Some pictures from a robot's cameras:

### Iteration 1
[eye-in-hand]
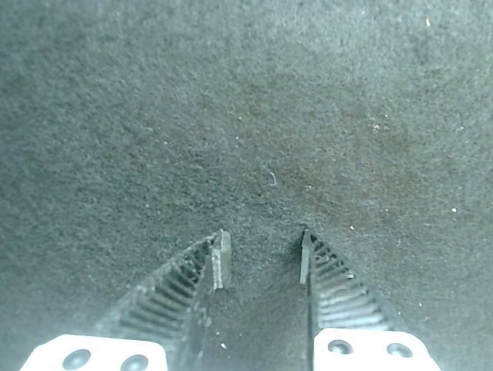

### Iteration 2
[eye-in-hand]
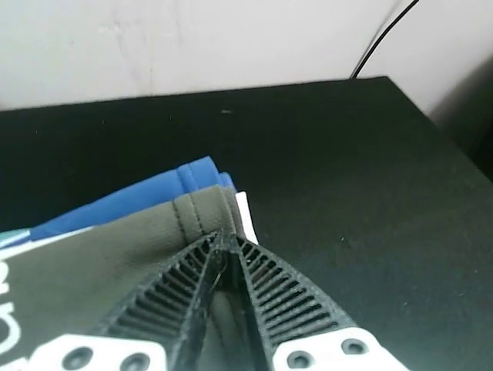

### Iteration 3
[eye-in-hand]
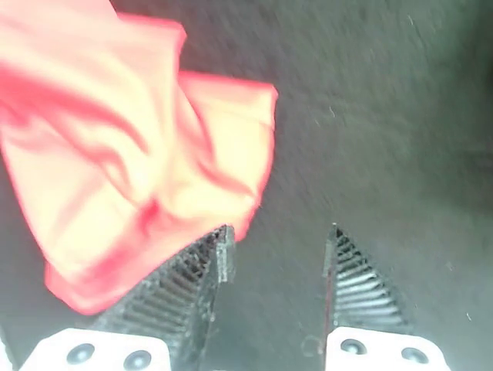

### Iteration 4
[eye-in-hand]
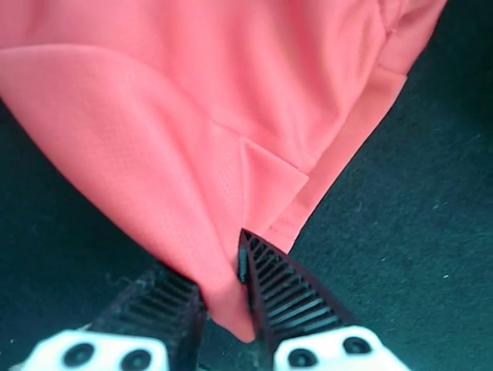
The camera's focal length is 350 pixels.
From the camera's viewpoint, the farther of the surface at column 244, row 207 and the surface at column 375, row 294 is the surface at column 375, row 294.
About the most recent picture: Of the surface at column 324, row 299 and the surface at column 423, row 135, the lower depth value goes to the surface at column 324, row 299.
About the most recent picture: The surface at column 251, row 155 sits 143 mm from the camera.
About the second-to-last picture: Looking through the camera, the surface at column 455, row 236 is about 228 mm away.
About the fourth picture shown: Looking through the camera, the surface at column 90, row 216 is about 162 mm away.
